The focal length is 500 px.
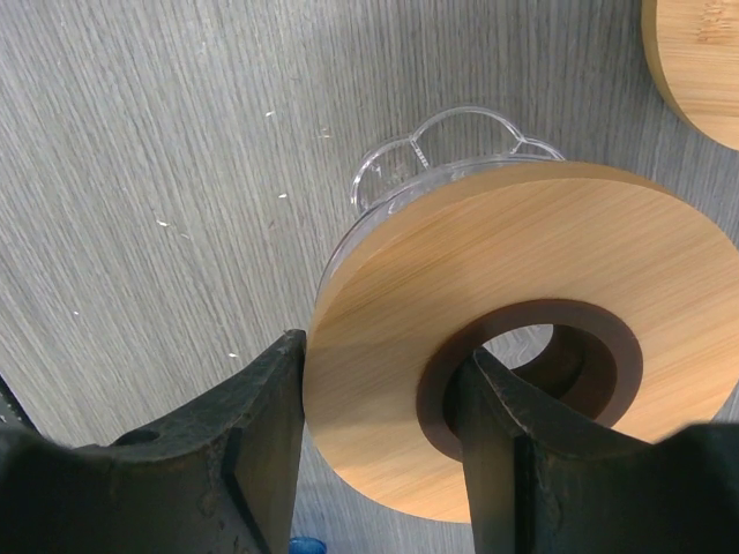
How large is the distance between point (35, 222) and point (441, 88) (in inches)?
7.30

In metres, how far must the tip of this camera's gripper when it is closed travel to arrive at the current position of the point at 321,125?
0.098

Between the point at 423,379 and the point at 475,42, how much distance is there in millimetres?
128

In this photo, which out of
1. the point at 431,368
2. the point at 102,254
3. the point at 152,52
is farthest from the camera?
the point at 102,254

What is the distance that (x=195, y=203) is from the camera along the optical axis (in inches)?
8.65

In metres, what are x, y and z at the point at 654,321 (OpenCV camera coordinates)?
(0.071, 0.011, 0.121)

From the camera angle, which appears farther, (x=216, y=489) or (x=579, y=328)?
(x=579, y=328)

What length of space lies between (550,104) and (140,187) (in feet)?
0.566

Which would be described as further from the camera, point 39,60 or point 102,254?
point 102,254

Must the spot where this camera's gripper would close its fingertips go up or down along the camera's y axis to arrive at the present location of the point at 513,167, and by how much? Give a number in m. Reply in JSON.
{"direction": "up", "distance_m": 0.044}

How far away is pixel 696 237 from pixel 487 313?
0.050 metres

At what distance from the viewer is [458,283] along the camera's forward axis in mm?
112

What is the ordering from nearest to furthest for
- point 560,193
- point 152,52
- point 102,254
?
point 560,193 < point 152,52 < point 102,254

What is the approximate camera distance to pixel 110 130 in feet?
0.671

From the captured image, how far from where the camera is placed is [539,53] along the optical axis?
184mm

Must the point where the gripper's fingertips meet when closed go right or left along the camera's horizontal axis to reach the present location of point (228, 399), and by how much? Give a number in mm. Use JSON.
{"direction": "left", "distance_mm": 30}

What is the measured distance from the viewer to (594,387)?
138mm

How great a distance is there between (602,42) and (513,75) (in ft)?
0.111

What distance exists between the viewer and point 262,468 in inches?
3.69

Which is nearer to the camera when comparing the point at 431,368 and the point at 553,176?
the point at 553,176

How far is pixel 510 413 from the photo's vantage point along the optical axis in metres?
0.084

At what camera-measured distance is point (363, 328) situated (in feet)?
0.387

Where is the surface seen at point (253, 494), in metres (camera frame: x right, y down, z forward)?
(-0.020, 0.038, 0.087)

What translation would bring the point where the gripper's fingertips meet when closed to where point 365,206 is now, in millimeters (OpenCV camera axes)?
(-5, -51, 68)

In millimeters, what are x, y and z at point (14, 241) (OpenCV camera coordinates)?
(-161, -16, 232)

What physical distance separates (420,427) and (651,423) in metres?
0.068

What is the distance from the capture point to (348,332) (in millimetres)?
118
